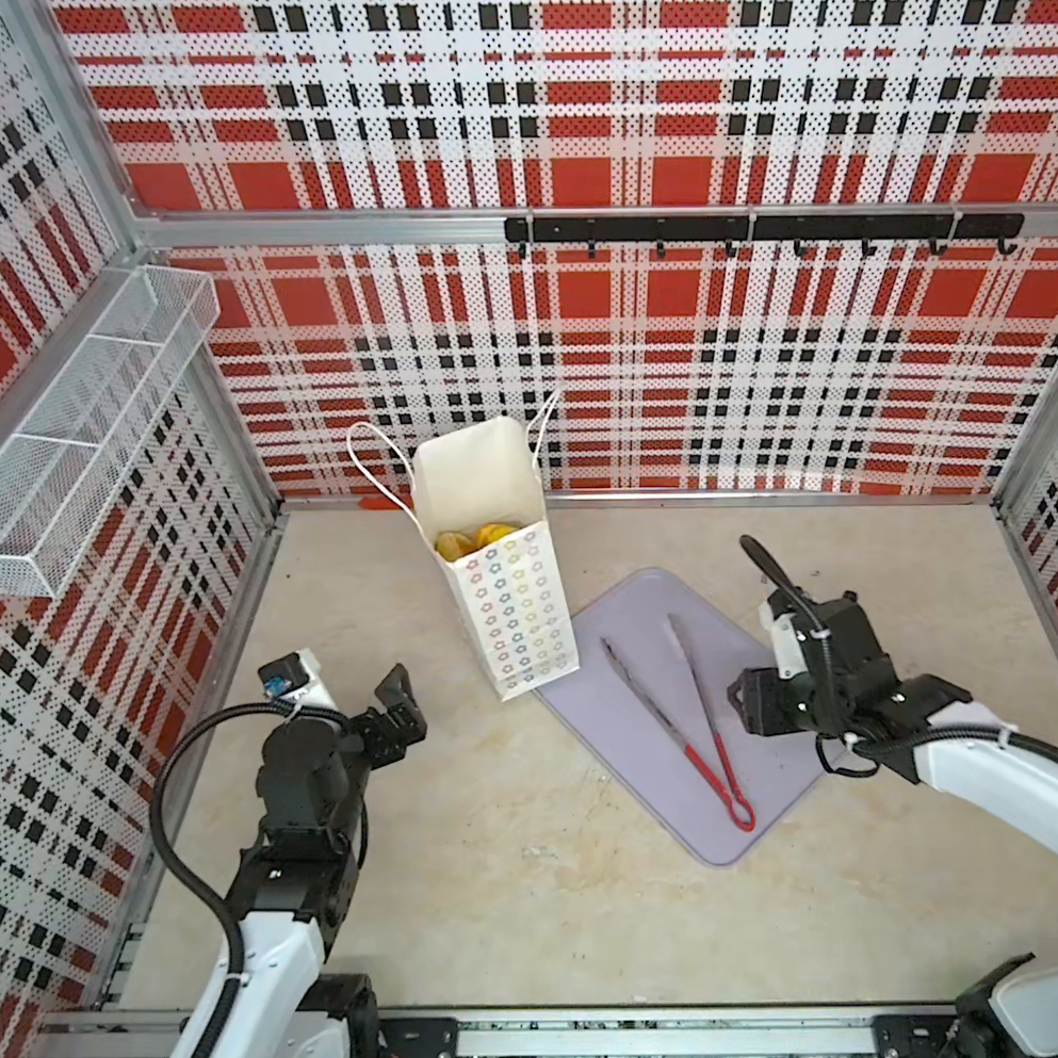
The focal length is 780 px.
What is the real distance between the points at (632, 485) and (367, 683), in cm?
65.6
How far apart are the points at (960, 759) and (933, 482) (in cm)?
78.7
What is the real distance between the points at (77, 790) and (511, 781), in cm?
46.6
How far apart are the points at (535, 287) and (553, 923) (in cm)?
75.9
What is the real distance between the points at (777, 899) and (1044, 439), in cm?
76.7
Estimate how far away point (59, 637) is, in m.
0.808
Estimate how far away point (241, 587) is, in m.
1.191
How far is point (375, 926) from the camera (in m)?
0.853
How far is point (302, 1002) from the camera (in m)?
0.560
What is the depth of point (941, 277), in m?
0.985
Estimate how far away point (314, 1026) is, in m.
0.626
